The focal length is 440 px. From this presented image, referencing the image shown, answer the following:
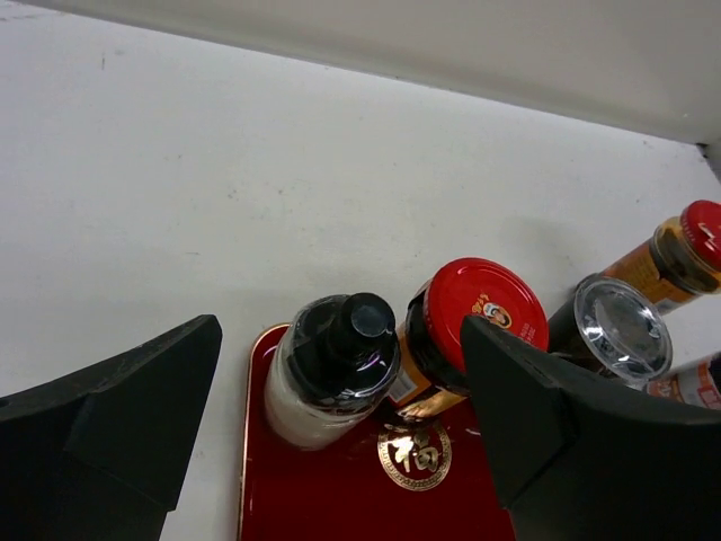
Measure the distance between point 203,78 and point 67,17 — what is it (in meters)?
0.144

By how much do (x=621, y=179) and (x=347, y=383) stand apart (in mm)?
527

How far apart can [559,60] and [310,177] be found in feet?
1.254

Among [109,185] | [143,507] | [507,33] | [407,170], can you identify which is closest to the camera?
[143,507]

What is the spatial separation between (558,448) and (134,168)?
14.96 inches

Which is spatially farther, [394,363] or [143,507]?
[394,363]

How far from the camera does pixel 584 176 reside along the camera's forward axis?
538 mm

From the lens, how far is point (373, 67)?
1.760 feet

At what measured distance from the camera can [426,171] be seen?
46.0 cm

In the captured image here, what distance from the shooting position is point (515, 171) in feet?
1.652

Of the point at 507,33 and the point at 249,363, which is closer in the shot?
the point at 249,363

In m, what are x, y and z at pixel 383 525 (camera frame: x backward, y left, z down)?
(-0.278, -0.020, 0.159)

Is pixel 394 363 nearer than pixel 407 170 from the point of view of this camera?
Yes

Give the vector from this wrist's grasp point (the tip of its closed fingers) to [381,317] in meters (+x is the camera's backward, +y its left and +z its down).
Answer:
(-0.037, -0.017, 0.000)

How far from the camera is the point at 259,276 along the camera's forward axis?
1.135 ft

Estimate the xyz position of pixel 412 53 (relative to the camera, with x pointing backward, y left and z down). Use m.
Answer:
(-0.541, -0.075, -0.277)

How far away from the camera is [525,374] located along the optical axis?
0.306ft

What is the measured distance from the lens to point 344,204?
0.407 metres

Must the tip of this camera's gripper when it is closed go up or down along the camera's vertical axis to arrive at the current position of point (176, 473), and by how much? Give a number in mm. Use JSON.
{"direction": "down", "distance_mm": 36}

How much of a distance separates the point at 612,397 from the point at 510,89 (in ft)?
1.989

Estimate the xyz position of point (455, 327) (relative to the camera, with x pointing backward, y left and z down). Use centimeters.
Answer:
(-20.5, -4.8, 2.4)

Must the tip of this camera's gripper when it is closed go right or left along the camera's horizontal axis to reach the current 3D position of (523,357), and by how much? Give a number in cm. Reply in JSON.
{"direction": "right", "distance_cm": 4.4}

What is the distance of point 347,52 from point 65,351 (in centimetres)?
44.8

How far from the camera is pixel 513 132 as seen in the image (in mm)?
543

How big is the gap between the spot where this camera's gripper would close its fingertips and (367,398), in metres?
0.070

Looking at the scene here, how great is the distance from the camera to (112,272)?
315 mm

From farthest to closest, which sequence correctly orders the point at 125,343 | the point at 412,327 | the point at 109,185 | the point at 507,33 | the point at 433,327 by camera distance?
the point at 507,33
the point at 109,185
the point at 125,343
the point at 412,327
the point at 433,327
